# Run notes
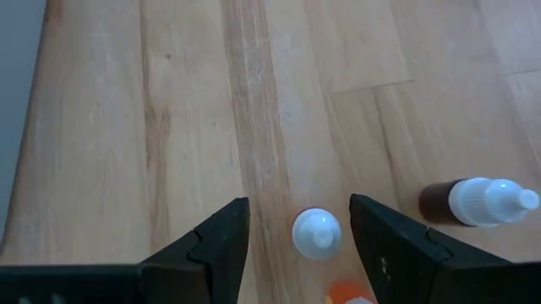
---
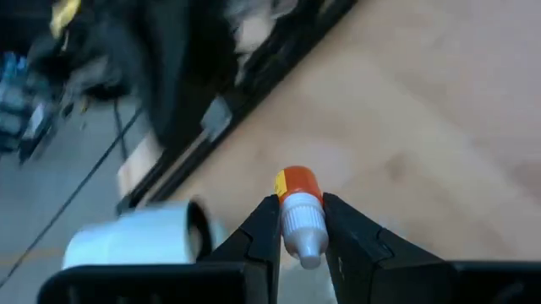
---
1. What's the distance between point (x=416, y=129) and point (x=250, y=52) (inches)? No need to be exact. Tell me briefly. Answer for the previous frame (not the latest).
Straight line: 4 in.
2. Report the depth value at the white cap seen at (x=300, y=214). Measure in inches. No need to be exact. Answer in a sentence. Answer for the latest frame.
It's 4 in away.
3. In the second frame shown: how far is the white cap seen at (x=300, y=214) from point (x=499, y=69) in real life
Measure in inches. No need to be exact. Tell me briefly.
~12 in
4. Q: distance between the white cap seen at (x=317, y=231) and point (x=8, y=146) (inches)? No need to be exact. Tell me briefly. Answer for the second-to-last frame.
About 6 in.
